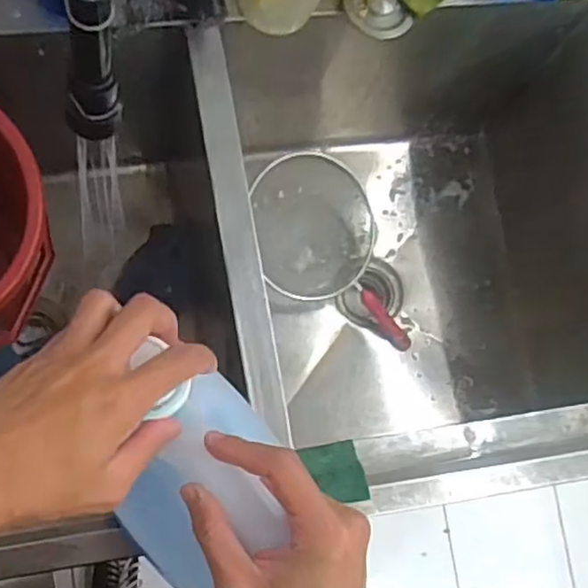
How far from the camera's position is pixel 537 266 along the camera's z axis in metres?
1.11

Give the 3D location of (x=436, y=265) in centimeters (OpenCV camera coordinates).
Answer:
(23.3, -3.3, 118.9)

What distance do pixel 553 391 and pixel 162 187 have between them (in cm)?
68.1

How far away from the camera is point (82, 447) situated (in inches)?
11.79

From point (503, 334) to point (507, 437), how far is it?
0.39 metres

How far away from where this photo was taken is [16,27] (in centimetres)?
78.4

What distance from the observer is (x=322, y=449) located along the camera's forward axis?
687 millimetres

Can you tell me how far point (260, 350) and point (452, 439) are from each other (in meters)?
0.24

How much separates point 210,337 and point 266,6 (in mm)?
420

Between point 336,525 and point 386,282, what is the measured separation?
0.82 metres

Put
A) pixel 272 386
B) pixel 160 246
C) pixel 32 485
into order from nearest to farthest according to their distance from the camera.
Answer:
pixel 32 485, pixel 272 386, pixel 160 246

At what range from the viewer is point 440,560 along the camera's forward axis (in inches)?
59.77

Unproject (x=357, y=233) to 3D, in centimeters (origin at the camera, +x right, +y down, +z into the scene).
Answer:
(9.2, -8.2, 110.1)

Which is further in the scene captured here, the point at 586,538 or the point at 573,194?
the point at 586,538

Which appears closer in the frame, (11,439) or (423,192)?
(11,439)

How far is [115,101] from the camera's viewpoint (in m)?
0.56

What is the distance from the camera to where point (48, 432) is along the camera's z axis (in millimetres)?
293

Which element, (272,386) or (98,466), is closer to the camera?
(98,466)

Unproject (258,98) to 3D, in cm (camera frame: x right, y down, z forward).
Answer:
(-6.9, -30.4, 117.9)

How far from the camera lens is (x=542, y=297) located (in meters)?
1.09

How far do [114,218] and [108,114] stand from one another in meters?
0.20

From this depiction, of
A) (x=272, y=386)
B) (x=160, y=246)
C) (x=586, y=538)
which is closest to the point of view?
(x=272, y=386)

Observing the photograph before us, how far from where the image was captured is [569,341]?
1044 millimetres
